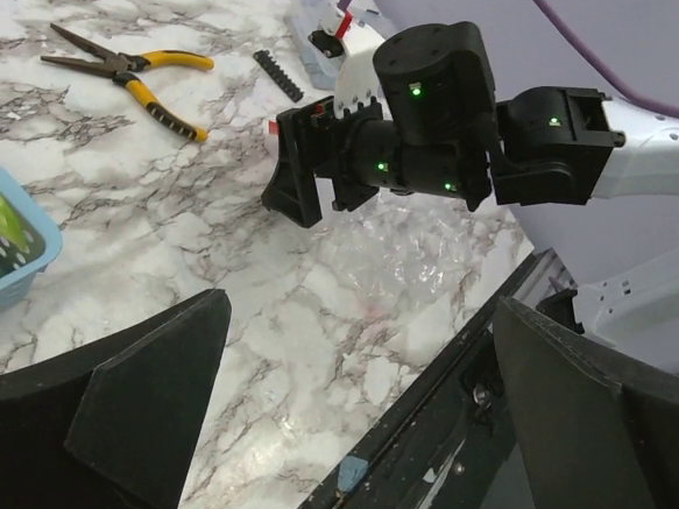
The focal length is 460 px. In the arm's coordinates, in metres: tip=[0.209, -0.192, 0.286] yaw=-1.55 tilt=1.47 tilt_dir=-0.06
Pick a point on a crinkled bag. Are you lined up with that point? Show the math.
Crinkled bag: at (396, 256)
Spot straight below the gripper: (143, 435)
Gap right in the picture: about 0.248 m
Gap up in the picture: about 0.244 m
Picture right, in the arm's axes = (cos(yaw), sin(yaw)) = (cos(-1.55), sin(-1.55)) = (0.021, -1.000)
Picture up, in the arm's axes = (-sin(yaw), cos(yaw)) = (1.000, 0.021)
Move = gap right * picture right + gap up * picture up = 0.248 * (0.021, -1.000) + 0.244 * (1.000, 0.021) = (0.249, -0.243) m
Target = tip + move = (0.209, -0.192) + (0.249, -0.243) = (0.458, -0.435) m
Distance to move = sqrt(0.249^2 + (-0.243)^2) = 0.348 m
Lined up (within 0.02 m)? 0.348 >= 0.02, so no
